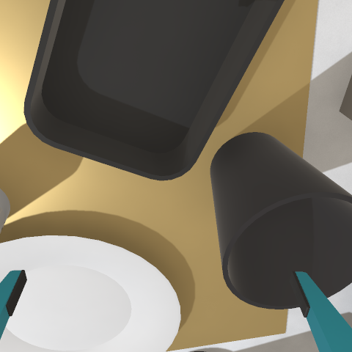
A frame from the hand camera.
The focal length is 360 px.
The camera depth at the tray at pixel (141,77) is 230 mm.
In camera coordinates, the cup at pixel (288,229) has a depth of 258 mm.
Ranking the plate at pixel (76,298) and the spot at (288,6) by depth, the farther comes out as the plate at pixel (76,298).
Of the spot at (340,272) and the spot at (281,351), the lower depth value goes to the spot at (340,272).
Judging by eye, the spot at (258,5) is 206 mm from the camera.
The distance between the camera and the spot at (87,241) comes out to 275 mm.
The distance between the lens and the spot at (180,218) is 298 mm.
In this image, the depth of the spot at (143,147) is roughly 256 mm.
